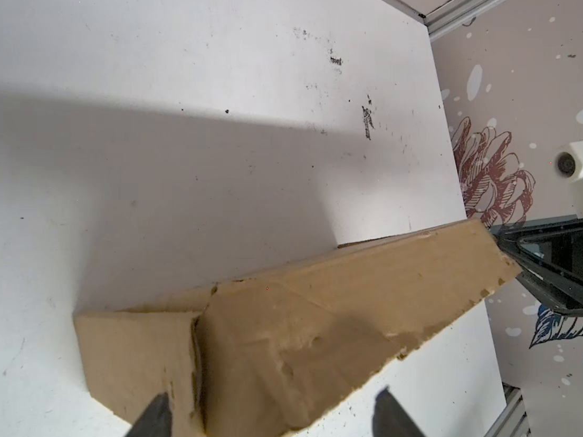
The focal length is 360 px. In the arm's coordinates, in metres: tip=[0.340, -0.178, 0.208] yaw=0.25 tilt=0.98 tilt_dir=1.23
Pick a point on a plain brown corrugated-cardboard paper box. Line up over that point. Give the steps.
Plain brown corrugated-cardboard paper box: at (257, 349)
Going straight down, the gripper lands at: (192, 390)
Error right in the picture ≈ 0.010 m
Error up in the picture ≈ 0.013 m
Picture right, in the arm's axes = (cos(yaw), sin(yaw)) = (cos(0.25), sin(0.25)) = (0.969, 0.247)
Picture up, in the arm's axes = (-sin(yaw), cos(yaw)) = (-0.247, 0.969)
Move = error right × picture right + error up × picture up = 0.010 × (0.969, 0.247) + 0.013 × (-0.247, 0.969) = (0.006, 0.015) m
New position = tip + move = (0.340, -0.178) + (0.006, 0.015) = (0.346, -0.163) m
Distance to move = √(0.006² + 0.015²) = 0.016 m
Already lined up (within 0.02 m)? 0.016 < 0.02, so yes
